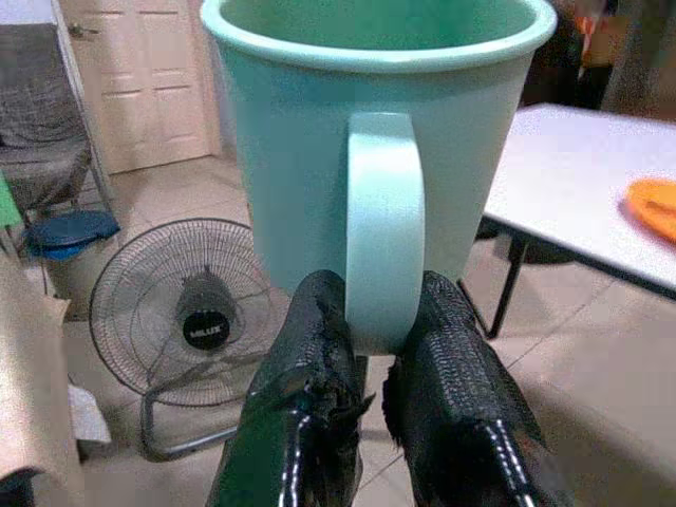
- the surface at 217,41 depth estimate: 9.2 centimetres
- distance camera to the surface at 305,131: 8.7 centimetres
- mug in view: Yes
